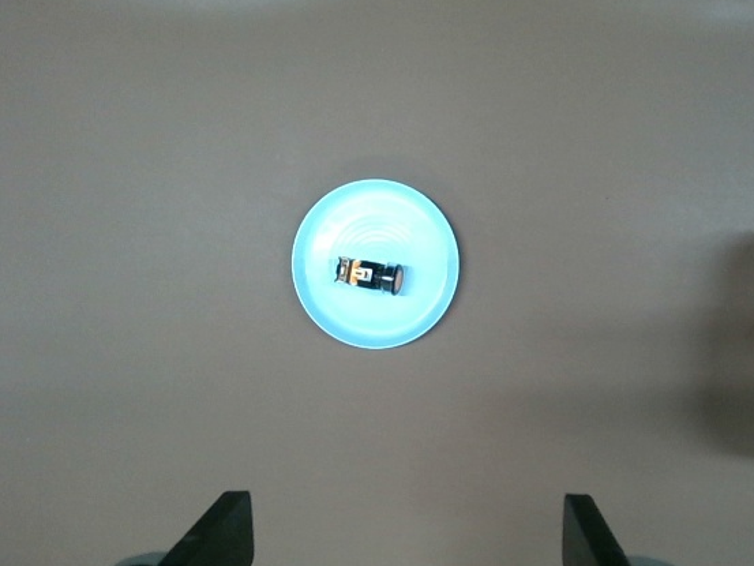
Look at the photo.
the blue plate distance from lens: 59.0cm
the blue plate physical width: 18.6cm
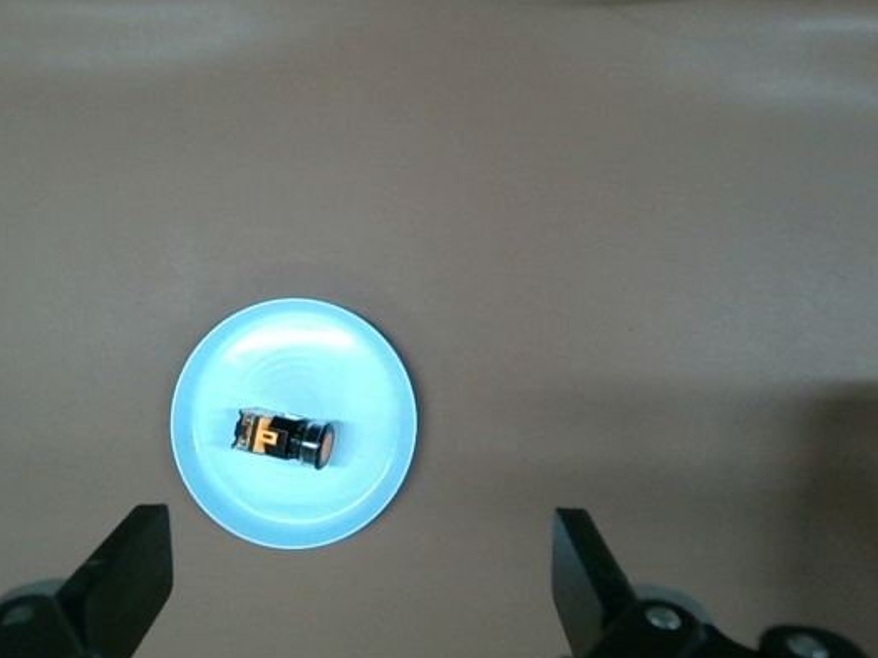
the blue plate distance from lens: 50.1cm
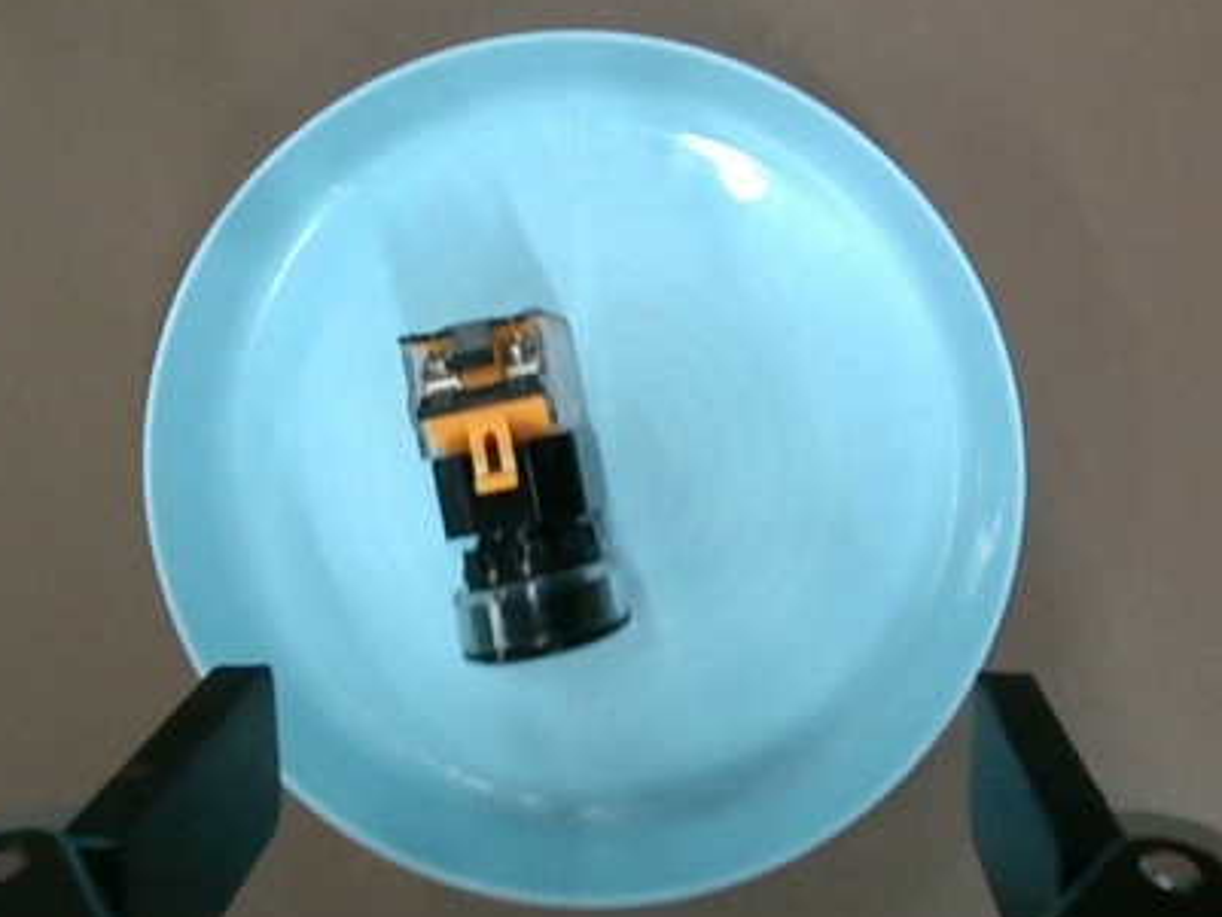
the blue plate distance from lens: 25.8cm
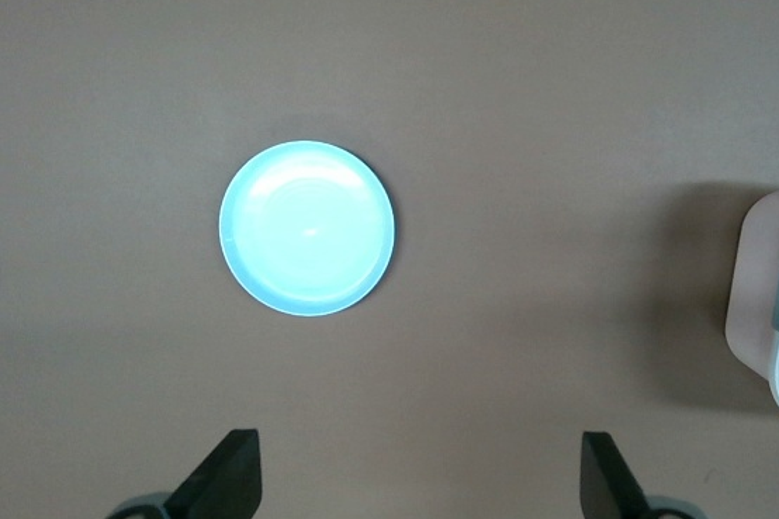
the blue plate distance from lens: 58.8cm
